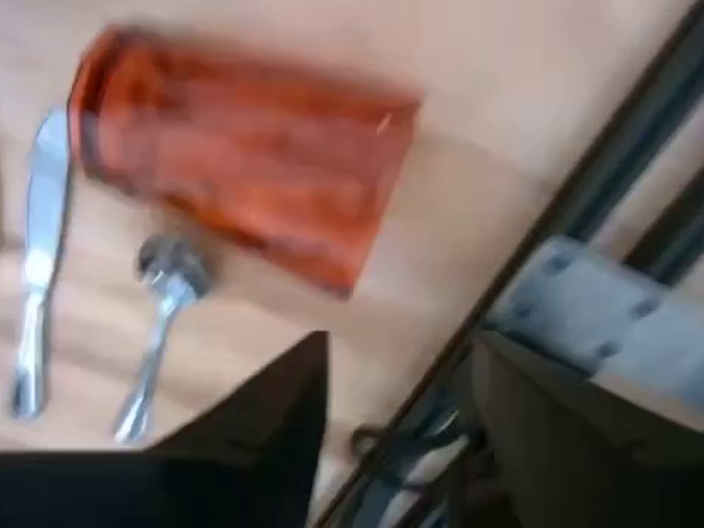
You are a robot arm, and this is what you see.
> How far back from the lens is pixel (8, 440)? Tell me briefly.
327 mm from the camera.
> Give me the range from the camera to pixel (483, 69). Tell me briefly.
Its depth is about 214 mm.
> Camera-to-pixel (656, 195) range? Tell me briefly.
Close to 232 mm.
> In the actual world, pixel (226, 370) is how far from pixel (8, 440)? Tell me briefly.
About 172 mm, straight-line.
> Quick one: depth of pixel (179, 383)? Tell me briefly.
I'd say 301 mm.
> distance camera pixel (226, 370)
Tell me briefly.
295 mm or so.
